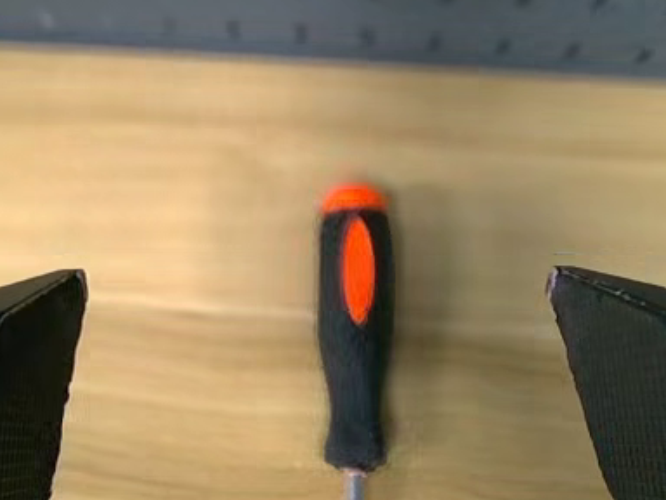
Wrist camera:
The handle at column 354, row 315 closer than 36 cm to the lens? (yes/no)
yes
ok so point column 630, row 285 and point column 221, row 219, which one is further away from the camera in this shot
point column 221, row 219
closest to cam between point column 585, row 214 and point column 344, row 455?
point column 344, row 455
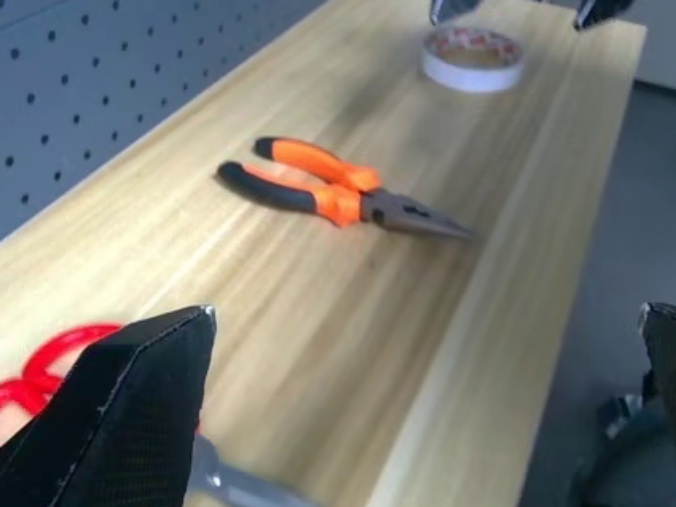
The whitish tape roll at column 472, row 58 closer than 24 cm to the lens? (yes/no)
no
ok so point column 597, row 499 and the light yellowish wooden tabletop at column 340, row 300, which one is further away from the camera in this shot
point column 597, row 499
closest to cam between point column 13, row 94 and point column 437, row 479?
point column 437, row 479
